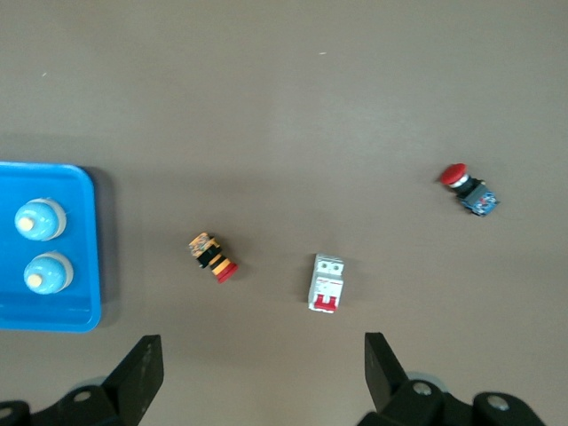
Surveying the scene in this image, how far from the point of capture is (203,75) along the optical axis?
490 mm

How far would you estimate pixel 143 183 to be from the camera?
0.52 m

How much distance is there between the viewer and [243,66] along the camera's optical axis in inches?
19.11

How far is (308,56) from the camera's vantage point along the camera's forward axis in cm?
48.0

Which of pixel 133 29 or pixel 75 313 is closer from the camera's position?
pixel 133 29

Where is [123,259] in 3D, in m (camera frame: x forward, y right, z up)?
(0.545, -0.259, -0.072)

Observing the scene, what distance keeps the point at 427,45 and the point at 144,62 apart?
0.40m

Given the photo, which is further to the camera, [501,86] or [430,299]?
[430,299]

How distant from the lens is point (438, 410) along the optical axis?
95mm

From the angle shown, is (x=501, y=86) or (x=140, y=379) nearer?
(x=140, y=379)

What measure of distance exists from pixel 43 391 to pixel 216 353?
32.1 cm

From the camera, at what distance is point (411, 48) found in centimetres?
47.2

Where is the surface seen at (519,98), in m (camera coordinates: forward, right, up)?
(0.477, 0.328, 0.162)

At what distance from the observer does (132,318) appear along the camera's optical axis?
0.56 m

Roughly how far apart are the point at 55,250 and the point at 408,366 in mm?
601

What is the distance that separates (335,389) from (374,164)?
1.229ft

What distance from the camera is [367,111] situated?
0.49 metres
